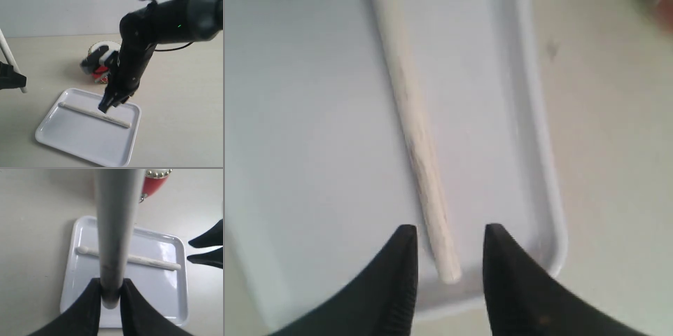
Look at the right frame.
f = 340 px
### How far does the camera sit from the stick at <418, 140> (centimeters)? Return JSON.
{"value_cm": 20.5}

### How far away does the spot at <577, 25> sit from the point where this was shot (centimeters)? Return JSON.
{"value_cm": 19.4}

### How far back from the lens is the spot at <377, 38> (centimeters)? Return JSON.
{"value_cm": 19.3}

